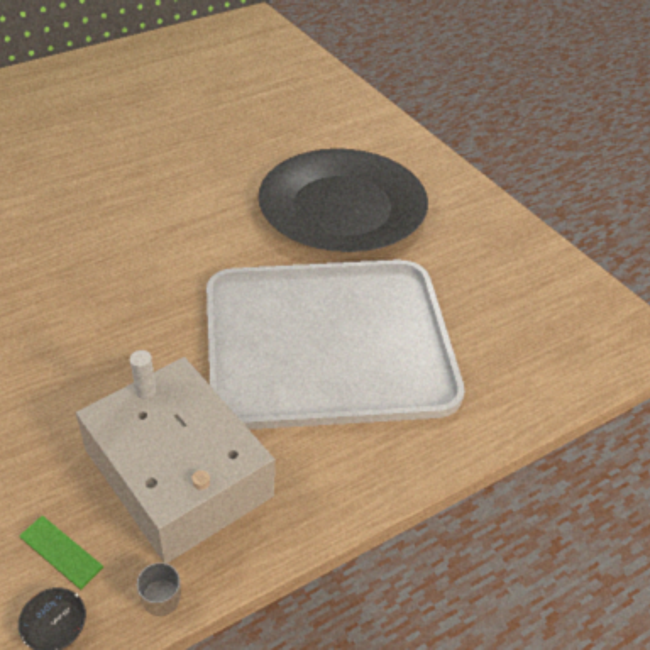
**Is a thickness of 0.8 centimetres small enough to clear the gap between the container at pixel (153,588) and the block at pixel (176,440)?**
yes

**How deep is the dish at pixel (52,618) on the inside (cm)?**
1.3

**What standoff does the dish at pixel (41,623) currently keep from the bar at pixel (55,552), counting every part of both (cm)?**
1.2

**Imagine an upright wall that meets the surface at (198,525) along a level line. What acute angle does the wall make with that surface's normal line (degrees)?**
90

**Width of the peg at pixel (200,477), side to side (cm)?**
1.7

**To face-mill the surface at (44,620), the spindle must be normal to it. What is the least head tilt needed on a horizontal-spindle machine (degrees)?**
90

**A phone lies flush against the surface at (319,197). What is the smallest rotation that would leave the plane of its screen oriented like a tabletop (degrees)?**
0

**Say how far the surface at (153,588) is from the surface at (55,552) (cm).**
10.9

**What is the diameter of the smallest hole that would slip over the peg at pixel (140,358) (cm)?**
2.2

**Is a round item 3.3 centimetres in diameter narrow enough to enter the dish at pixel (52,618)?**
yes

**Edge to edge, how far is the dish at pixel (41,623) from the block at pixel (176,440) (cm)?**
8.6

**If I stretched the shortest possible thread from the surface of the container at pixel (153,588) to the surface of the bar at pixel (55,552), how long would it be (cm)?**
4.9

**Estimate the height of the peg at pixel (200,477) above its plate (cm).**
0.9

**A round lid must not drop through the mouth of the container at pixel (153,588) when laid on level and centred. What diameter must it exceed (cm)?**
3.9

